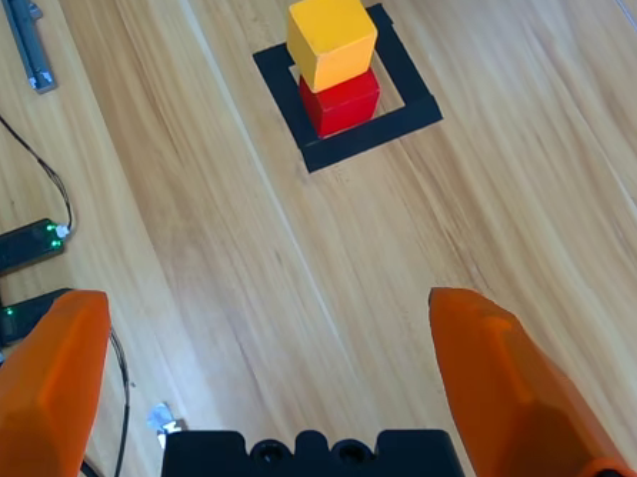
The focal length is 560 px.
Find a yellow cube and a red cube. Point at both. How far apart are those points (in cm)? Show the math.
Yellow cube: at (329, 26), depth ≈ 32.1 cm
Red cube: at (344, 104), depth ≈ 35.6 cm
Offset in the image plane ≈ 3.8 cm
Depth offset = 35.6 − 32.1 = 3.5 cm
Distance = √(offset in the image plane² + depth offset²) = √(3.8² + 3.5²) = 5.2 cm
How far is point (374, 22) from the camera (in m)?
0.408
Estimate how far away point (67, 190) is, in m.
0.398
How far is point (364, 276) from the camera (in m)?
0.372
